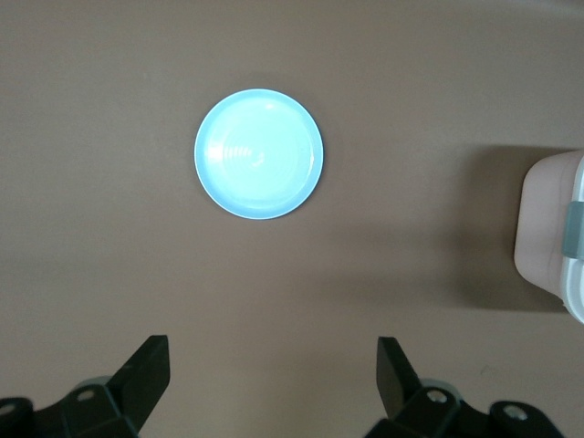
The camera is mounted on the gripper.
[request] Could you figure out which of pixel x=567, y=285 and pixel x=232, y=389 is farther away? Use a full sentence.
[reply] Of pixel x=567, y=285 and pixel x=232, y=389, the camera is farther from pixel x=232, y=389.
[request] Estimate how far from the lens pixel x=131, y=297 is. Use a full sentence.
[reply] The estimated depth of pixel x=131, y=297 from the camera is 54.4 cm.
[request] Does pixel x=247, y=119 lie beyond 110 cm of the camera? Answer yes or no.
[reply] No.
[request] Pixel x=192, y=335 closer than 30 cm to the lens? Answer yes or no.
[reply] No.
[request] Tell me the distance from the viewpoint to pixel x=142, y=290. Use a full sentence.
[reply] The camera sees pixel x=142, y=290 at a depth of 54.4 cm.
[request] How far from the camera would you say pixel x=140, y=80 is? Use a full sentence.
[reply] Relative to the camera, pixel x=140, y=80 sits at a depth of 50.9 cm.
